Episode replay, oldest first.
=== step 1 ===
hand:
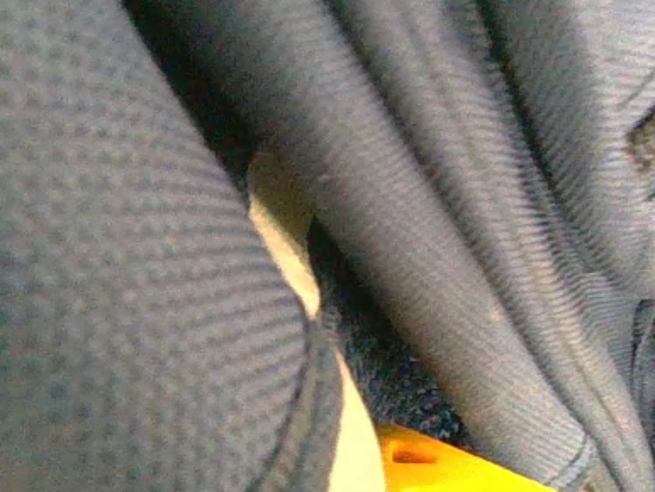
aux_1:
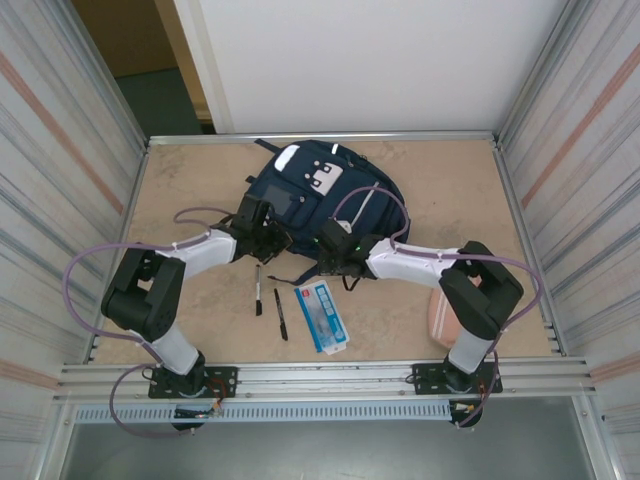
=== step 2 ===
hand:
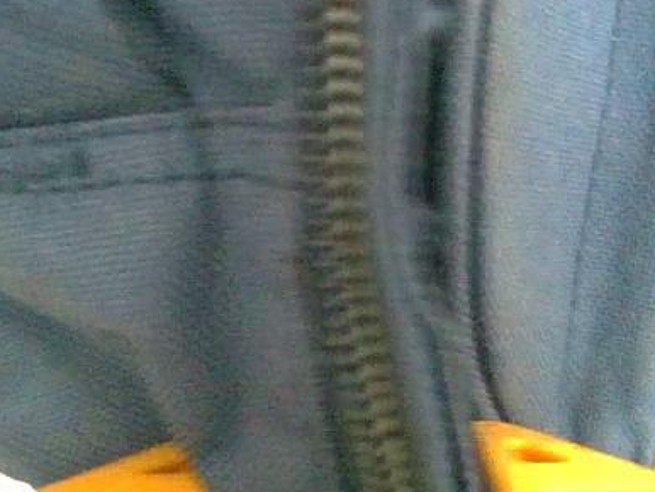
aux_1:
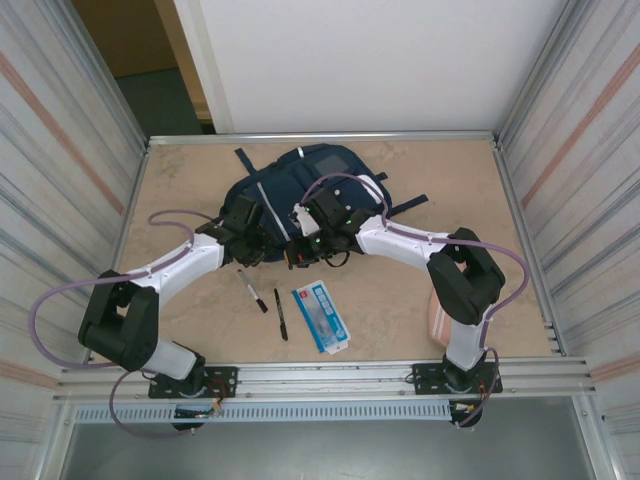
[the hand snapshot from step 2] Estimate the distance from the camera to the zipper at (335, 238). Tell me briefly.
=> I'd say 0.066 metres.
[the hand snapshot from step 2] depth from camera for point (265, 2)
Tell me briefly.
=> 0.063 metres or so.
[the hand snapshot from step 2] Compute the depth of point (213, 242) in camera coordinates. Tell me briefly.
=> 0.072 metres or so.
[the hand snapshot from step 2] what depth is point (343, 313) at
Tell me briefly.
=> Point (343, 313) sits about 0.067 metres away.
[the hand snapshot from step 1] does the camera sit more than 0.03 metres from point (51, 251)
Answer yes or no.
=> Yes
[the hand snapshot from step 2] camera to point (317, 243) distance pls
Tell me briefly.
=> That's 0.067 metres.
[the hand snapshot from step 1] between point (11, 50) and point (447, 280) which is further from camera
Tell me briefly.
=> The more distant is point (447, 280).
